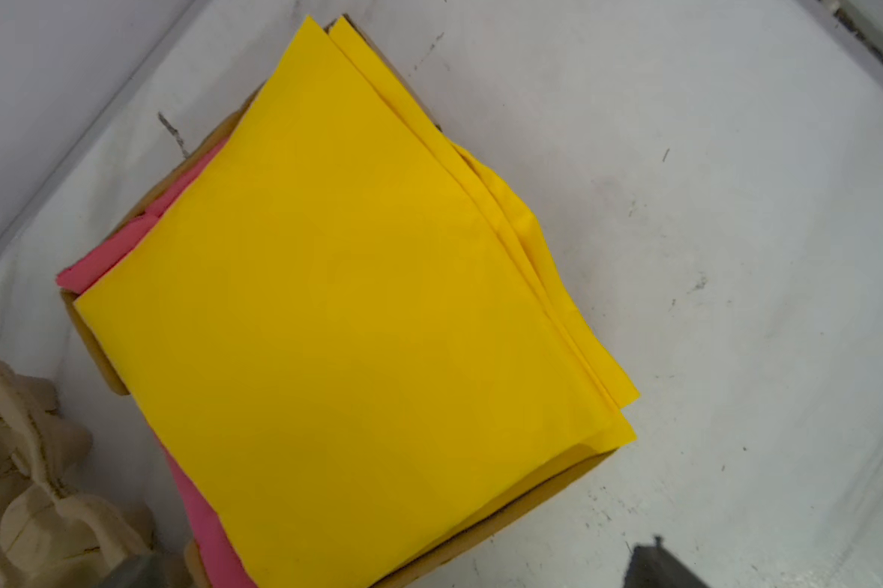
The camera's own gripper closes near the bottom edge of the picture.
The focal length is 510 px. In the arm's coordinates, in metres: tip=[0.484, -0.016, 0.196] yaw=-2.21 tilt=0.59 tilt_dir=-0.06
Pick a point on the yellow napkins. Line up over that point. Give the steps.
Yellow napkins: at (341, 319)
Spot straight below the gripper: (489, 419)
Gap right in the picture ≈ -0.069 m
Gap up in the picture ≈ 0.039 m
Picture right, in the arm's axes = (cos(yaw), sin(yaw)) = (cos(-2.21), sin(-2.21)) = (-0.597, -0.803)
Picture up, in the arm's axes = (-sin(yaw), cos(yaw)) = (0.803, -0.597)
Move = gap right * picture right + gap up * picture up = -0.069 * (-0.597, -0.803) + 0.039 * (0.803, -0.597) = (0.073, 0.032) m
New position = tip + move = (0.484, -0.016) + (0.073, 0.032) = (0.557, 0.016) m
Length of the move = sqrt(0.073^2 + 0.032^2) = 0.080 m
Already lined up (within 0.02 m)? 0.080 >= 0.02, so no
